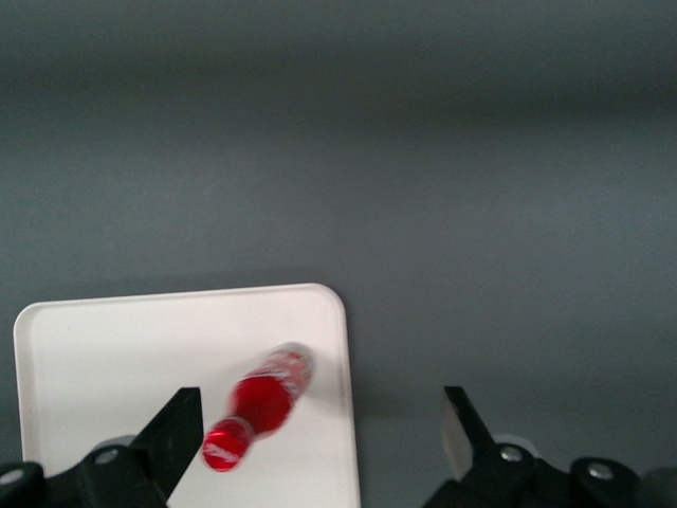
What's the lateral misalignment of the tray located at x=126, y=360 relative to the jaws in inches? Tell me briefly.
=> It's 8.8 inches left.
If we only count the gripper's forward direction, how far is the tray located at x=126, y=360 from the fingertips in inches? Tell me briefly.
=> It's 10.6 inches.
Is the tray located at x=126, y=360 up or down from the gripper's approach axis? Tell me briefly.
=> Go down.
